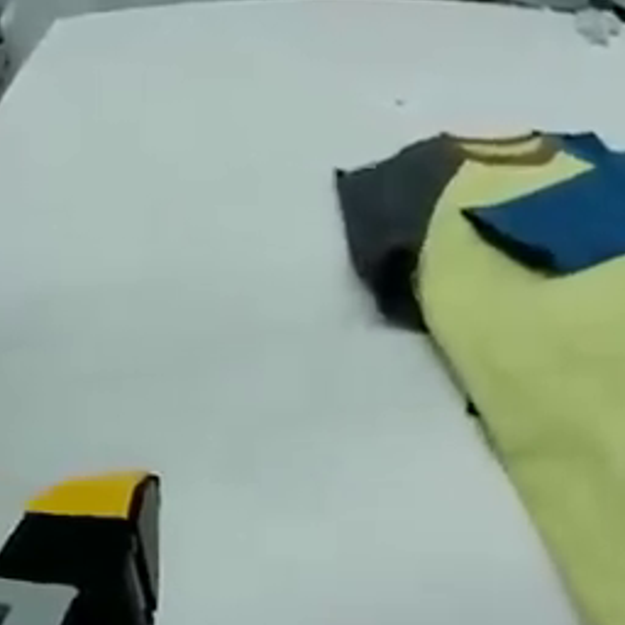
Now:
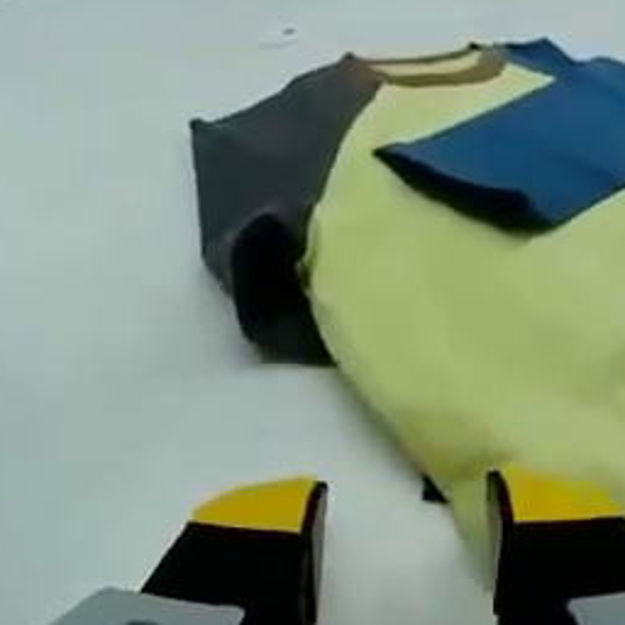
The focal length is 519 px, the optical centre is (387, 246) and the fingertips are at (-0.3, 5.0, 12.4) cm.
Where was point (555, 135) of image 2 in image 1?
[583, 211]
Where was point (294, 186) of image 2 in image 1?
[411, 227]
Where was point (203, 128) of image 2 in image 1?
[345, 176]
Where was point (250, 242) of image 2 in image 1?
[387, 262]
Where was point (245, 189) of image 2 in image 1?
[377, 225]
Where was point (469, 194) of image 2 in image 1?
[518, 245]
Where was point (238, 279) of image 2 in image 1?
[378, 285]
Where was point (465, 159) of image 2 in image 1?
[517, 222]
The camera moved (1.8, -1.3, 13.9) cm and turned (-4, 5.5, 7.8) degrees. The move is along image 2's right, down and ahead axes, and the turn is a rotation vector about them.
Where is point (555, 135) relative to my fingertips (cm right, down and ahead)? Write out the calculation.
In image 1: (583, 211)
Lens distortion: too large to triangulate
Depth by eye ≈ 29.6 cm
Right of the camera ≈ 10.1 cm
Down from the camera ≈ -6.7 cm
Offset = (right, down, depth) - fingertips = (10.1, -6.7, 29.6) - (-0.3, 5.0, 12.4) = (10.4, -11.7, 17.2) cm
Between the fingers? no
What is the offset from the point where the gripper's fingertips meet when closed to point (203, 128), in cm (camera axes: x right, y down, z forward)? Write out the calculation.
In image 1: (345, 176)
Lens distortion: too large to triangulate
Depth by eye ≈ 26.9 cm
Right of the camera ≈ -10.2 cm
Down from the camera ≈ -6.5 cm
Offset = (right, down, depth) - fingertips = (-10.2, -6.5, 26.9) - (-0.3, 5.0, 12.4) = (-9.9, -11.5, 14.5) cm
Between the fingers? no
